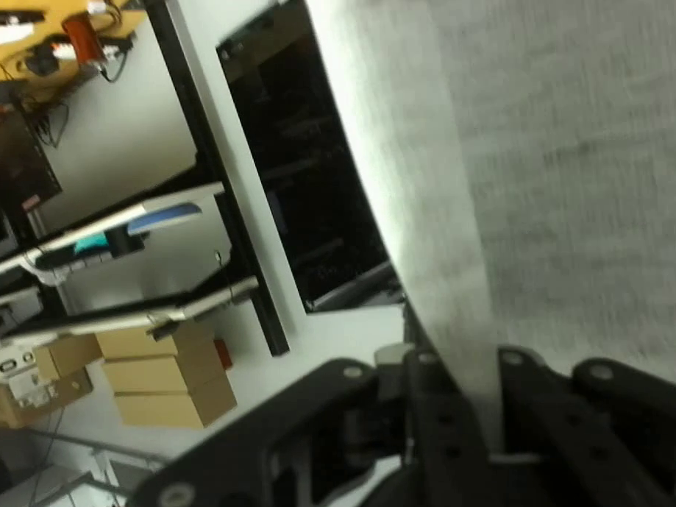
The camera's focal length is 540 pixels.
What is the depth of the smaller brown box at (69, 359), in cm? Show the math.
True size ≈ 15.2 cm
Edges: (61, 339), (74, 372)
Apparent size = √((74 − 61)² + (372 − 339)²) = 35 px
Depth = focal length × true size ÷ apparent size = 540 × 15.2 ÷ 35 = 234.5 cm
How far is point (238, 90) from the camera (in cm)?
179.5
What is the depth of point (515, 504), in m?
0.08
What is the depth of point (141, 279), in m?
2.56
